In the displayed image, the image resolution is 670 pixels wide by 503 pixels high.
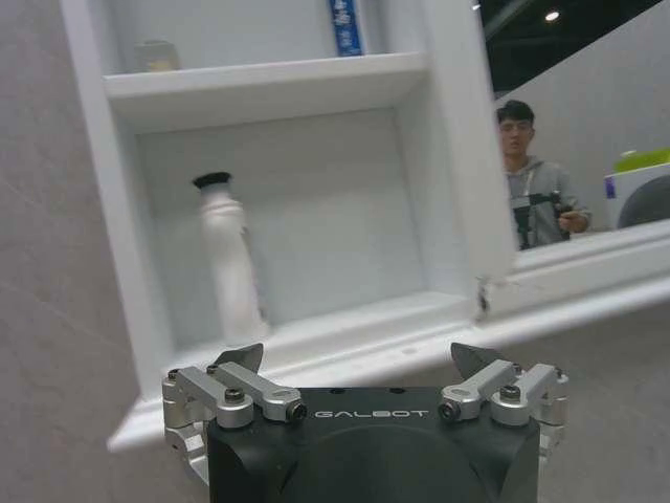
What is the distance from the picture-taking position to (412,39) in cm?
36.6

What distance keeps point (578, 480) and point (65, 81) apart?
0.716 metres

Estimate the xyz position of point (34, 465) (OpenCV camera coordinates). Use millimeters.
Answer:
(-272, 187, 368)

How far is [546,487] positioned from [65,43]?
70.8cm

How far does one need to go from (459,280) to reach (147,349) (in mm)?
264

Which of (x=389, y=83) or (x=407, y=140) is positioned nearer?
(x=389, y=83)

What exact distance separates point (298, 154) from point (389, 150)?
0.101 metres

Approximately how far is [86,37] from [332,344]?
286 millimetres

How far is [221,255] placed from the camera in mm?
337

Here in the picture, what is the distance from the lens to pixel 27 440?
36.7 cm

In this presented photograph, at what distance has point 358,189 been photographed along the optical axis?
44.3cm

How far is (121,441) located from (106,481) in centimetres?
15.7

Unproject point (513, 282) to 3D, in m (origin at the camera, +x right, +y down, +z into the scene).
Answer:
(0.152, 0.021, 0.352)

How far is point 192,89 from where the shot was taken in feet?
1.033

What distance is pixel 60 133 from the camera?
1.234 ft

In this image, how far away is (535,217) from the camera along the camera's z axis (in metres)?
0.407

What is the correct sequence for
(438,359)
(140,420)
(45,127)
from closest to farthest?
(140,420)
(438,359)
(45,127)

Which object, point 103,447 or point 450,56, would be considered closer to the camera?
point 450,56

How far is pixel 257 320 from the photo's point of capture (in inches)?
13.51

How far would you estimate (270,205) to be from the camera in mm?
419

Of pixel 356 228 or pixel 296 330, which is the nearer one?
pixel 296 330

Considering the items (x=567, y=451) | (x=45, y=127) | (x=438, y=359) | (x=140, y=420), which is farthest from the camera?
(x=567, y=451)

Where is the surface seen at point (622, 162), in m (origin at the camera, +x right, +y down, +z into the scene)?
(0.293, -0.097, 0.418)
